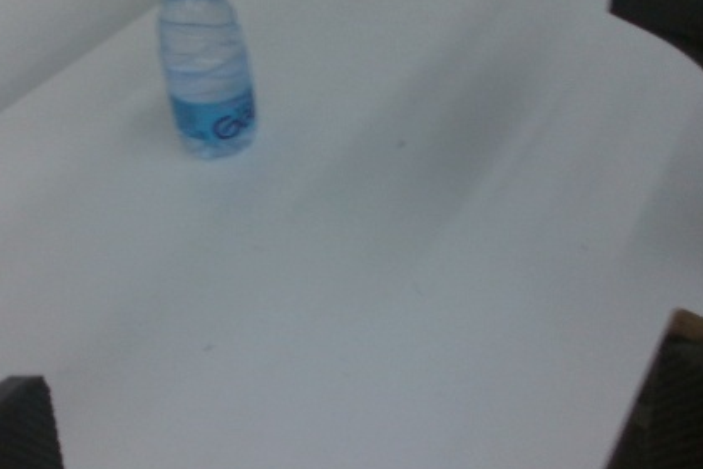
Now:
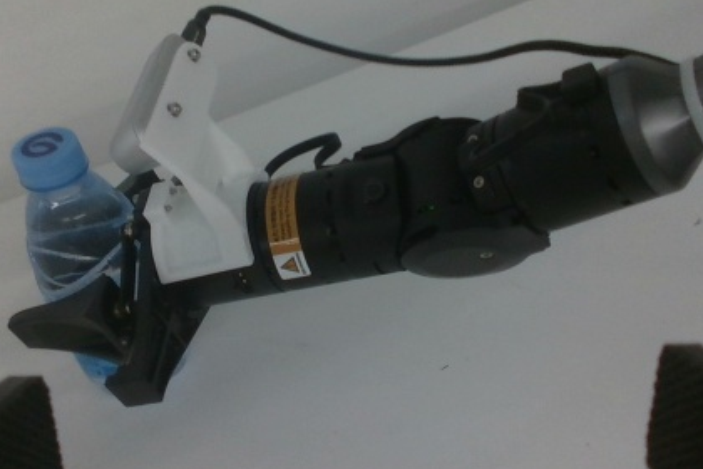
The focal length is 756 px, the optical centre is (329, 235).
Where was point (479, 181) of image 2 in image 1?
moved
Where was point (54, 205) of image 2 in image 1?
moved
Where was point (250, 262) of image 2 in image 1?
moved
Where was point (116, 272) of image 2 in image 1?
moved
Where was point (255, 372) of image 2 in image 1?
hidden
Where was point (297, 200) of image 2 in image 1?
moved
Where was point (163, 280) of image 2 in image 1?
moved
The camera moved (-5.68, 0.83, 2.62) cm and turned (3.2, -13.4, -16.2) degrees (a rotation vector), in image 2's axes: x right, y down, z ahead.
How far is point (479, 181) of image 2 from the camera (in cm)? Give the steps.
Match in image 1: it moved, so can't triangulate
Estimated depth: about 31.7 cm
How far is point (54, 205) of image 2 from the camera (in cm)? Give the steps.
Match in image 1: it moved, so can't triangulate
Estimated depth: about 35.3 cm
